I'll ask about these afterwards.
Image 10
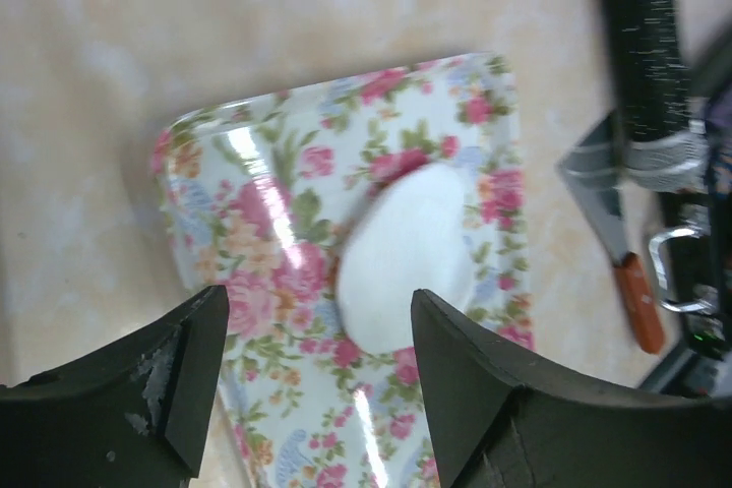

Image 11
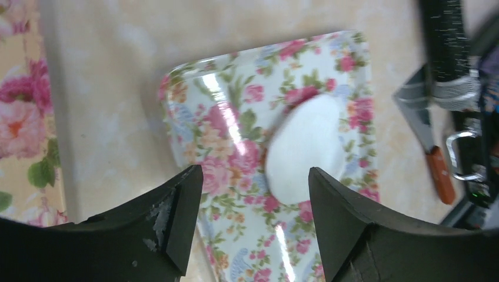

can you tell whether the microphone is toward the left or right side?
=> right
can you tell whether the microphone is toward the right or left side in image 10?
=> right
